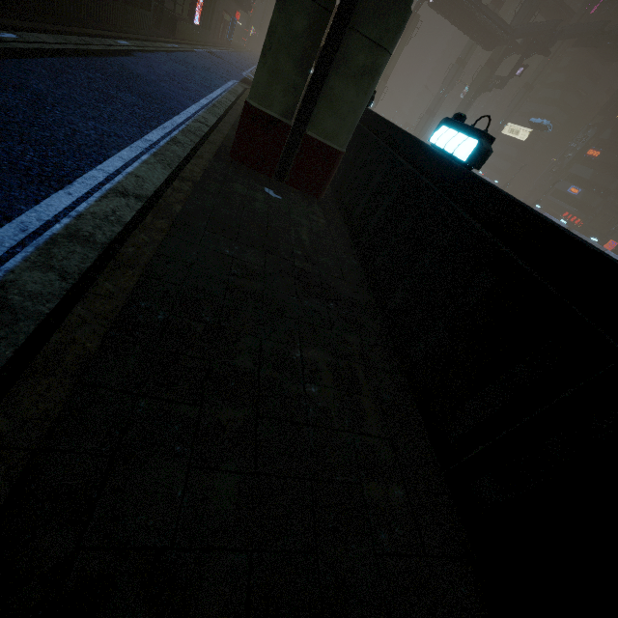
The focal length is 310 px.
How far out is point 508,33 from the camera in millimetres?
43688

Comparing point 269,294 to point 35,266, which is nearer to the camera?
point 35,266

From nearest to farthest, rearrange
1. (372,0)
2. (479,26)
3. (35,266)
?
1. (35,266)
2. (372,0)
3. (479,26)

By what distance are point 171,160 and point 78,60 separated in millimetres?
4604

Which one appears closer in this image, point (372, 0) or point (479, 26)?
point (372, 0)

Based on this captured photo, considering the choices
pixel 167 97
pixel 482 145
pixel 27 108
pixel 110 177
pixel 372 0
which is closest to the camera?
pixel 482 145

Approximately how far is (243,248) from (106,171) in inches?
79.0

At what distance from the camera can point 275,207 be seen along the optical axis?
564 cm

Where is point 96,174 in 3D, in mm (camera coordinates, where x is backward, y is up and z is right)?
(-3822, 1666, -2634)

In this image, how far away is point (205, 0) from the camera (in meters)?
22.4

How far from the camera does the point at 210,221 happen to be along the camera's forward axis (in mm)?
4207

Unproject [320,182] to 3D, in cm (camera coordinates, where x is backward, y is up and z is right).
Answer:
(-689, 281, 25)

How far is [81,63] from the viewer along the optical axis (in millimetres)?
6891

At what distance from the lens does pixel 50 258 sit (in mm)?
2578

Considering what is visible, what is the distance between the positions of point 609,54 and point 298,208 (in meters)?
81.3

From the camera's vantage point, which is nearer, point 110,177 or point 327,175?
point 110,177

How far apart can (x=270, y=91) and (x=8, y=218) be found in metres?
4.90

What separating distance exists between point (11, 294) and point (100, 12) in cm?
1403

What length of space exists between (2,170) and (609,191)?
7216 centimetres

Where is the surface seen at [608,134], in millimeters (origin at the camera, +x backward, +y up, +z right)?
(-51438, 29014, 49910)

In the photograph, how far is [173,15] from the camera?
18.2m

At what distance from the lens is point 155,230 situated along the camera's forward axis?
11.4ft

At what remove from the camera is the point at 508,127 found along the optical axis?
242 feet
